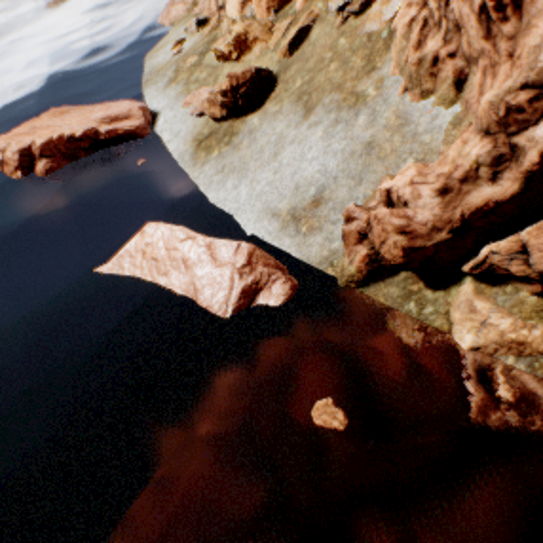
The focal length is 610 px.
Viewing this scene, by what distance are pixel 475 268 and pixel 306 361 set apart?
2.48 metres

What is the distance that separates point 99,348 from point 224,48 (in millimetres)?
9153

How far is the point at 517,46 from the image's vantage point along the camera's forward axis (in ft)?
23.3

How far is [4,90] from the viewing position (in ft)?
77.3

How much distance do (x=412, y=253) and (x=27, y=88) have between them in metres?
19.8

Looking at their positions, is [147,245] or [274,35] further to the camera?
[274,35]

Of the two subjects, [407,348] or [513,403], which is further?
[407,348]

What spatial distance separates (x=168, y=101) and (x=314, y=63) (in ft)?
19.2

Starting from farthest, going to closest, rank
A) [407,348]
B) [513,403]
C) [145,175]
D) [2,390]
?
[145,175]
[2,390]
[407,348]
[513,403]

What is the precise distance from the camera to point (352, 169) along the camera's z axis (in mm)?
10052

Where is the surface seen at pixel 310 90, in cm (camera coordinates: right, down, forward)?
(77, -363, 1211)

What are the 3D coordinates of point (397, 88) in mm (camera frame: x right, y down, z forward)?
(2104, -3077, 10192)

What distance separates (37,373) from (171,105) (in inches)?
372

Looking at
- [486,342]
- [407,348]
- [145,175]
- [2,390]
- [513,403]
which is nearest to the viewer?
[513,403]

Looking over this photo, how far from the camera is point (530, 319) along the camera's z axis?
286 inches

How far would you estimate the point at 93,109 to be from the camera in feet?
60.6

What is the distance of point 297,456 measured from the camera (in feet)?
23.2

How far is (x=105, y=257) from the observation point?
462 inches

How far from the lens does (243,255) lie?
31.1 feet

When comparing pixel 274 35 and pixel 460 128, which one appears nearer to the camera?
pixel 460 128

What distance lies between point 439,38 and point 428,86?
73 cm

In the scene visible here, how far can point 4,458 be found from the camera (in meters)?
8.23

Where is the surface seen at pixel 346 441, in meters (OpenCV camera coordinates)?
(0.86, 1.95, 7.06)
